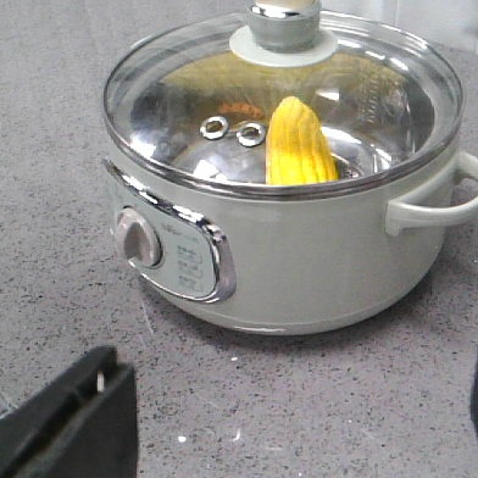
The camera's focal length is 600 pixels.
<question>Should a rope on the pot handle be pulled rightwards to centre it in the frame?</question>
<answer>no</answer>
<question>Trimming one side off the image so that the pot handle is cut out, which side goes, the right or left?</question>
<answer>right</answer>
